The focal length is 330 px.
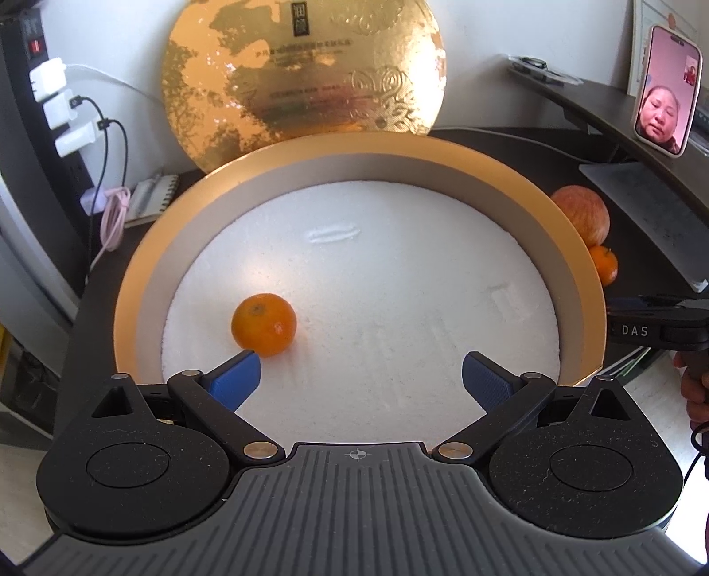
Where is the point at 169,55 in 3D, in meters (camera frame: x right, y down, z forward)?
(-0.230, -0.266, 0.280)

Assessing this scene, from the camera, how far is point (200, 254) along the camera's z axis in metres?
0.314

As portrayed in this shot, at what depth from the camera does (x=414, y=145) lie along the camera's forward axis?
34.2cm

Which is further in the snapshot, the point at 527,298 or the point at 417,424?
the point at 527,298

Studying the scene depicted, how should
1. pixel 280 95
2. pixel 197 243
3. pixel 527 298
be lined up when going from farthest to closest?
pixel 280 95, pixel 197 243, pixel 527 298

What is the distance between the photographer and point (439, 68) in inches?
14.20

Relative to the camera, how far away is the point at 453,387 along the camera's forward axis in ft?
0.721

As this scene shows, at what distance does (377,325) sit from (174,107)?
34.7cm

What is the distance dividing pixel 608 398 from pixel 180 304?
31.4 cm

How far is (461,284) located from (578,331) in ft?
0.362

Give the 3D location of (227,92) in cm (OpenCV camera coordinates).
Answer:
(-15.9, -21.9, 32.6)

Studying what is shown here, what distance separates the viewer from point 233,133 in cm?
35.4

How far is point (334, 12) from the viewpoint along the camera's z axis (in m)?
0.301

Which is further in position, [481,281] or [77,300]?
[77,300]

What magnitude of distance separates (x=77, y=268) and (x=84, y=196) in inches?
4.30

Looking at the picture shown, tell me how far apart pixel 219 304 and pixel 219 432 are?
22.8 centimetres

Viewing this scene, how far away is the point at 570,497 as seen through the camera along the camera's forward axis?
40mm

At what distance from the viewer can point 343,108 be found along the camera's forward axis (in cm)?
36.8

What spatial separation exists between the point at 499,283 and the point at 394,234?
0.112 metres

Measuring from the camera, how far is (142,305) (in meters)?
0.224

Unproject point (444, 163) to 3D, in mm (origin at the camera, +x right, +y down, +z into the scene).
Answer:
(91, -123, 338)

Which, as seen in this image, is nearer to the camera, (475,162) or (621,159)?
(475,162)

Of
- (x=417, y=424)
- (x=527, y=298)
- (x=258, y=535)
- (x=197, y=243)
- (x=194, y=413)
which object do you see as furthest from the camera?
(x=197, y=243)
